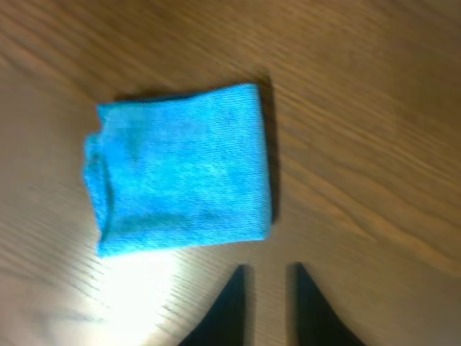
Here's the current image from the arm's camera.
(1) What's the distance from my viewpoint to the blue cloth seen at (176,172)? No need to be exact. Reply in plain English.
Solution: Measured from the camera, the blue cloth seen at (176,172) is 26 centimetres away.
(2) Quick check: the blue cloth seen at (176,172) wider than 30 centimetres?
Solution: no
